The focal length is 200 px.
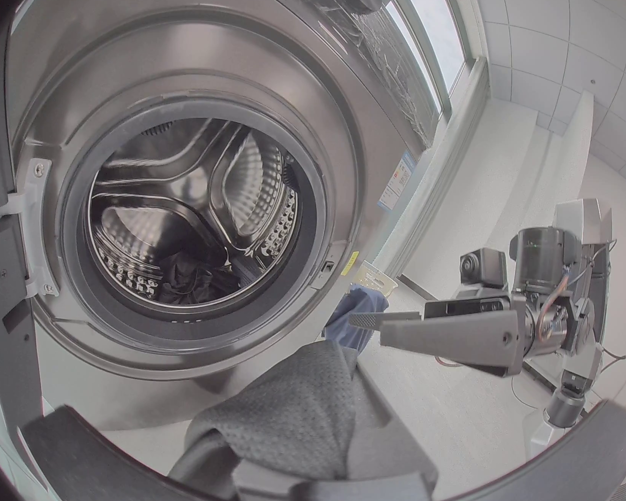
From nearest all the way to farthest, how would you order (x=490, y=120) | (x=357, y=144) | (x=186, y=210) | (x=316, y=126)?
(x=316, y=126) < (x=357, y=144) < (x=186, y=210) < (x=490, y=120)

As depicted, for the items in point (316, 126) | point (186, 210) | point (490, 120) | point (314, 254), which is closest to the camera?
point (316, 126)

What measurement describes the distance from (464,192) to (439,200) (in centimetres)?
35.5

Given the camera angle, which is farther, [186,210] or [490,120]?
[490,120]

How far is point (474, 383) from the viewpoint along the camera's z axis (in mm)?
881

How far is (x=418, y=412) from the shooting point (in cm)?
60.0

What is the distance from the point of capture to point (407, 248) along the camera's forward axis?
1.991 metres

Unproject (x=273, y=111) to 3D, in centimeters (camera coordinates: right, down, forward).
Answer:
(-3.9, -13.0, 16.1)

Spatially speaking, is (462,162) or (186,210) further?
(462,162)

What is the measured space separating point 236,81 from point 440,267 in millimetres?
2475

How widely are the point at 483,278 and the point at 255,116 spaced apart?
23.3 cm

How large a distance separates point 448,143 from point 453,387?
6.599 feet

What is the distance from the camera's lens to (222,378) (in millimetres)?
323

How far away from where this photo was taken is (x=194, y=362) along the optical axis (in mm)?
260

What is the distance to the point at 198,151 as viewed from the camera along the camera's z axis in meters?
0.355

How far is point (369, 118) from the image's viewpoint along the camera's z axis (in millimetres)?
214

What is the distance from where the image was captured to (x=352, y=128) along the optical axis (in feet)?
0.701

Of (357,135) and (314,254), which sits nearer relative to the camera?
(357,135)

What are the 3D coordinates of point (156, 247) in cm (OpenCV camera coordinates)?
(-39.0, -0.7, 42.2)

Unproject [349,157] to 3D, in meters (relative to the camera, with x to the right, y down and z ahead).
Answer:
(0.046, -0.123, 0.240)

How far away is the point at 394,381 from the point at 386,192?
0.852 meters

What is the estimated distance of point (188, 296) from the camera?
1.144 feet

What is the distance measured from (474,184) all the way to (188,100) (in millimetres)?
2631
